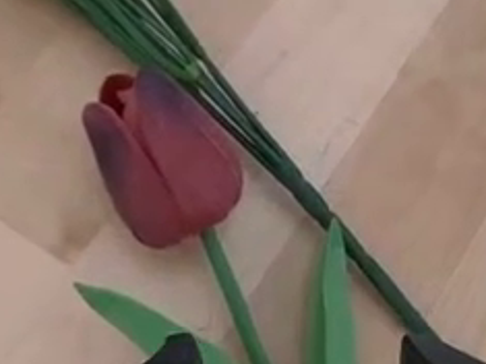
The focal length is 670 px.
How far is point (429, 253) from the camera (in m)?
0.207
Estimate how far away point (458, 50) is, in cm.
22.3
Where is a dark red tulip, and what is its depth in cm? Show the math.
Pixel: (164, 158)
Endpoints: (105, 78), (210, 227)
Size in pixels = √((210 − 105)² + (227 − 78)²) = 182 px
Physical size ≈ 4.9 cm
Distance from the camera = focal length × physical size ÷ size in pixels = 670 × 4.9 ÷ 182 = 18.0 cm
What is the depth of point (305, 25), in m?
0.218
